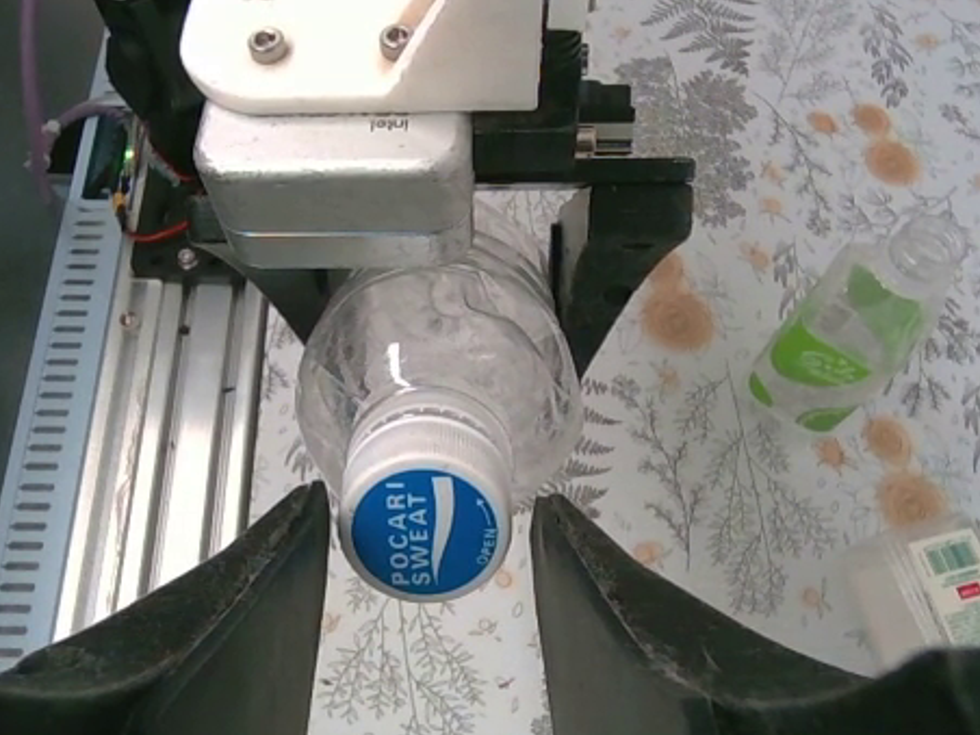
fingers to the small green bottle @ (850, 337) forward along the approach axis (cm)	20.6
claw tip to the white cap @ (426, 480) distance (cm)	1.4
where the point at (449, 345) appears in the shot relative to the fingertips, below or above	above
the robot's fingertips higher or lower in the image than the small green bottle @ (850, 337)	lower
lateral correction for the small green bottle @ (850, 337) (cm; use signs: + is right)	19.9
